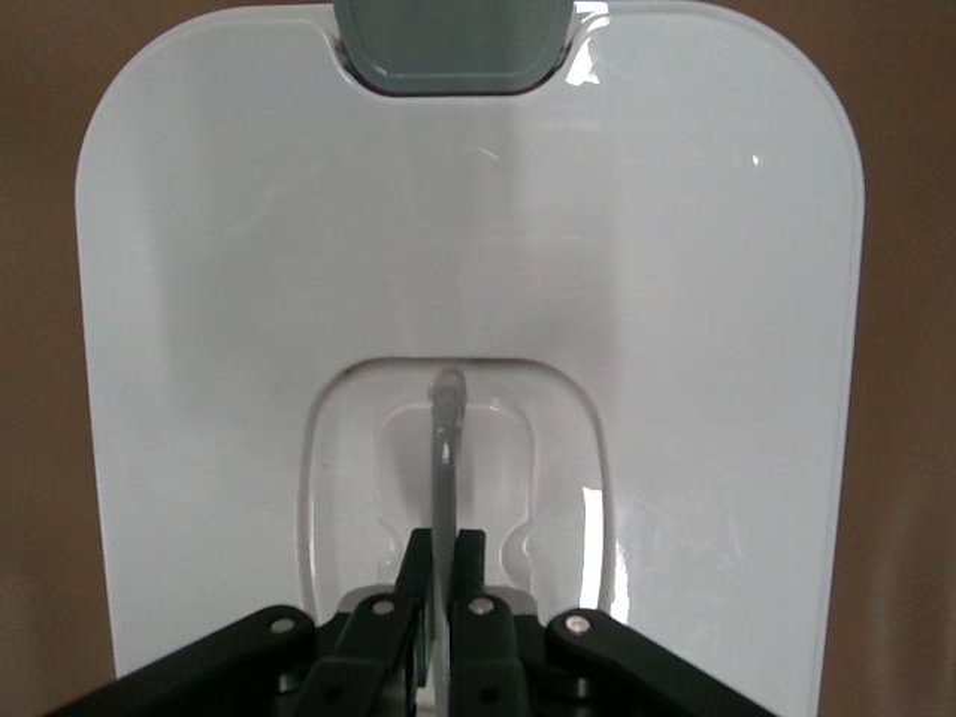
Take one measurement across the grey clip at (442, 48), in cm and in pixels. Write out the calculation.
Actual size ≈ 5.9 cm
Edges: (341, 48), (566, 48)
Size in the image = 566 − 341 = 225 px
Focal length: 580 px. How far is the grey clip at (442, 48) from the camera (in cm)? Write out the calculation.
Depth = focal length × actual size ÷ size in the image = 580 × 5.9 ÷ 225 = 15.2 cm
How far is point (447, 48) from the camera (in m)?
0.15
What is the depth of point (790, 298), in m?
0.16
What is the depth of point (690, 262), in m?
0.16
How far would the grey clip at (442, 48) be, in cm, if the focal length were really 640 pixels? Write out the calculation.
Depth = focal length × actual size ÷ size in the image = 640 × 5.9 ÷ 225 = 16.8 cm
